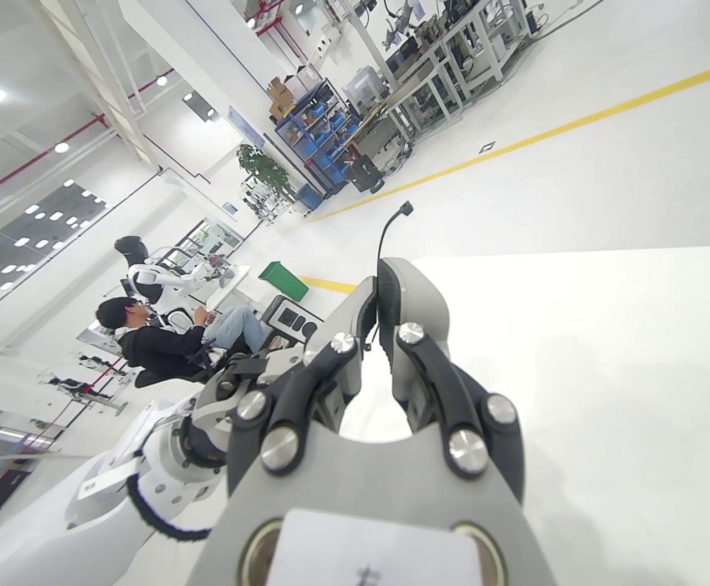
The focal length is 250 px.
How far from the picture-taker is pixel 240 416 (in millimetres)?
68

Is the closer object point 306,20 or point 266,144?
point 266,144

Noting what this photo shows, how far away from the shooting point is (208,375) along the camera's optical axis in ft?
5.750

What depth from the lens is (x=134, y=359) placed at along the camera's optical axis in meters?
1.562

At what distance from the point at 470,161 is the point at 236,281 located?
2492 millimetres

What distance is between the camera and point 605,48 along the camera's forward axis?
1.948 metres

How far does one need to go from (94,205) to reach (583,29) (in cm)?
855.7

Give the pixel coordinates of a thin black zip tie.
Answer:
[383,238]

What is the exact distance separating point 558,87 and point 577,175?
1.290 m

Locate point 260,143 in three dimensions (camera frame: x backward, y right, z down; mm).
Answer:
(-4826, -2253, -2556)

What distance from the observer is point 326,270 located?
2788mm

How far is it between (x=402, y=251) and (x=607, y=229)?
1.255 m

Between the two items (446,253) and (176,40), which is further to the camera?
(176,40)

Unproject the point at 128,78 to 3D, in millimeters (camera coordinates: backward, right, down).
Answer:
(-5026, -5053, -3988)

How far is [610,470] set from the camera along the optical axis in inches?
7.93

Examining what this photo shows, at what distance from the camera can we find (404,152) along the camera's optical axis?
3.621 m

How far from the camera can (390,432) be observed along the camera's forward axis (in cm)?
34.0

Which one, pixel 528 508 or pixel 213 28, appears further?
pixel 213 28
